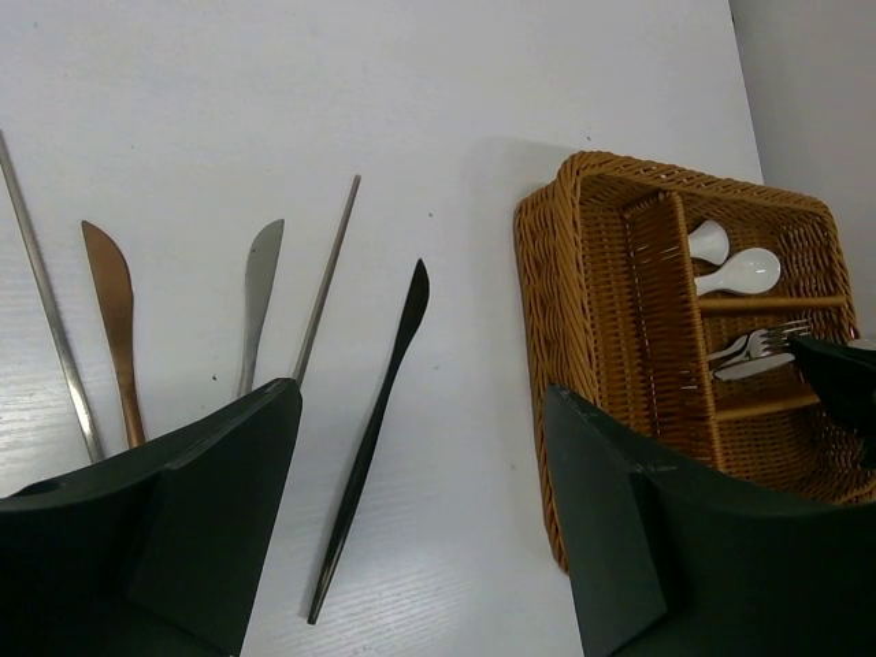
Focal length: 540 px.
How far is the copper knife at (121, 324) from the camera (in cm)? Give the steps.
Physical span ~ 9.7 cm
Edge pixels: (101, 228), (144, 433)
Span in the image = sqrt((144 - 101)**2 + (433 - 228)**2) = 209 px
Distance = focal length * physical span / span in the image = 540 * 9.7 / 209 = 25.1 cm
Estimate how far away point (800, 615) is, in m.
0.049
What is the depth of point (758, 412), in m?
0.413
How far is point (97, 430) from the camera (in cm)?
23.4
